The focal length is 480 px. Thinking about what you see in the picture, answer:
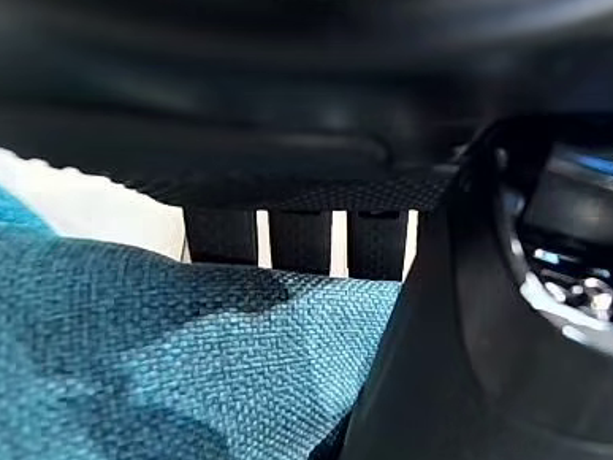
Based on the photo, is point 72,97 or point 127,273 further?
point 127,273

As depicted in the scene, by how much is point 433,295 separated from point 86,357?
6.5 centimetres

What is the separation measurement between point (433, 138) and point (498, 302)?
0.072ft

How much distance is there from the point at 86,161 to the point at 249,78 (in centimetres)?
2.9

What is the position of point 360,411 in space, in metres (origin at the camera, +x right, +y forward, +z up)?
(0.009, 0.076, -0.029)

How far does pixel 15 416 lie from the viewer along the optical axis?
86mm

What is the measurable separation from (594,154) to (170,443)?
0.080 metres

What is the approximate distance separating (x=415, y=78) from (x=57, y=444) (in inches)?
3.17

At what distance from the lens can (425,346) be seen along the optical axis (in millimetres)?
64

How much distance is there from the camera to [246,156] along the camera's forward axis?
0.066 meters

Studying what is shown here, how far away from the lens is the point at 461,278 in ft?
0.192

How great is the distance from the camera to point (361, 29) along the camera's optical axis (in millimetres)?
50

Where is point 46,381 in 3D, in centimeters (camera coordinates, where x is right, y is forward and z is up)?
(-4.5, 9.0, -2.7)

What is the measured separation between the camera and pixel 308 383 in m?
0.088

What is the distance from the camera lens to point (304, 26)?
51 millimetres

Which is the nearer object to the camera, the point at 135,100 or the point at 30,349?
the point at 135,100

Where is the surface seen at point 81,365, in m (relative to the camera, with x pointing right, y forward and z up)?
(-0.040, 0.091, -0.025)

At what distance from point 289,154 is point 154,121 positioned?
0.017 m

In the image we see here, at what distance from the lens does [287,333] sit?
0.304 ft

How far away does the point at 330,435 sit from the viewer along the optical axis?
8.4 centimetres

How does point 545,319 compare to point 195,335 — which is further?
point 195,335
